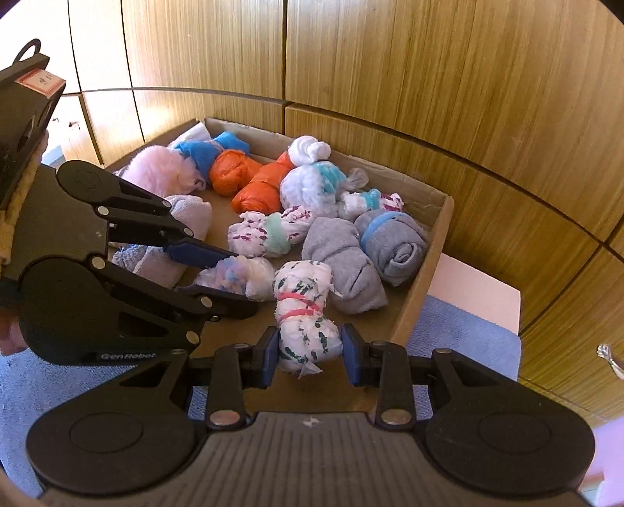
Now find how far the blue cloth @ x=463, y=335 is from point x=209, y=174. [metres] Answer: 0.236 metres
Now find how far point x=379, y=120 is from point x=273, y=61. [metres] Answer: 0.107 metres
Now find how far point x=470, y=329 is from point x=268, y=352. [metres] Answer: 0.159 metres
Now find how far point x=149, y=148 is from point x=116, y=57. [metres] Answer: 0.306 metres
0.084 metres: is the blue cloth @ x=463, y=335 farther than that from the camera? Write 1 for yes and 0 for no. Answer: 1
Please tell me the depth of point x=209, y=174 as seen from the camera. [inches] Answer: 8.8 inches
